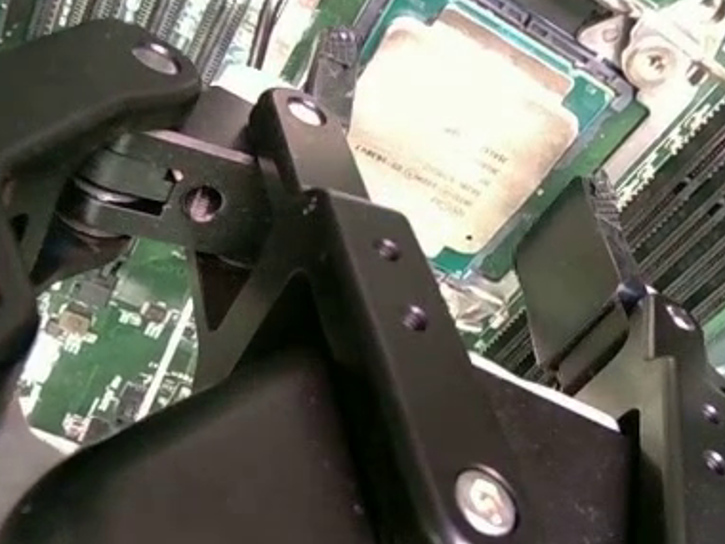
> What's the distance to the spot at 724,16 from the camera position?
0.134 m
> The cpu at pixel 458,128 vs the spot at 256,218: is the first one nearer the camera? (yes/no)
no
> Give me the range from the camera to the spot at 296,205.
0.099 m
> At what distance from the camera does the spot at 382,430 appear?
0.070 m
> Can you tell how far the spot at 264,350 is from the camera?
0.100 m
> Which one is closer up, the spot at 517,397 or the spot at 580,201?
the spot at 517,397
